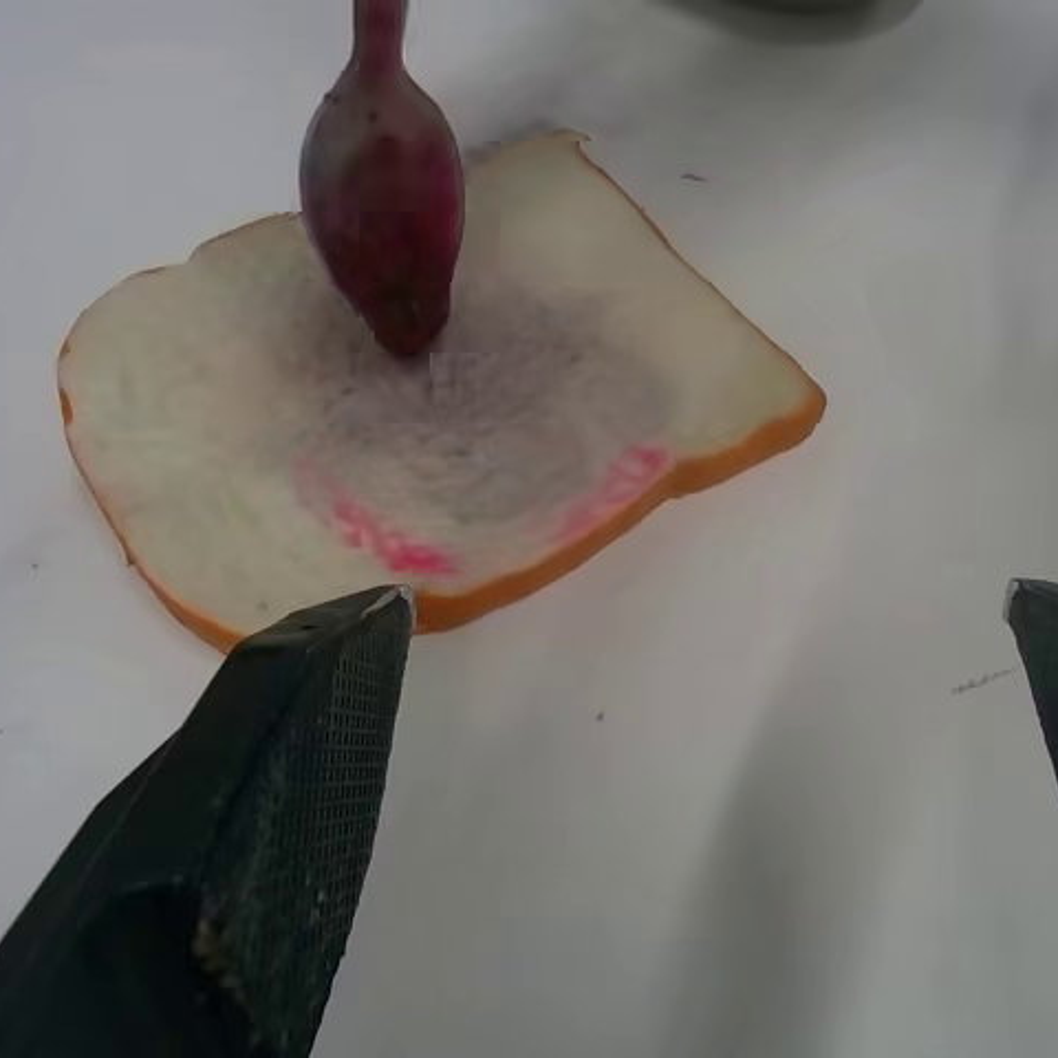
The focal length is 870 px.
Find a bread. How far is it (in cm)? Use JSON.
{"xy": [276, 468], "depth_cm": 15.6}
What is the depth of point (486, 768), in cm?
14.3
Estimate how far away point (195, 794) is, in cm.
6.2
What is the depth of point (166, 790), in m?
0.06
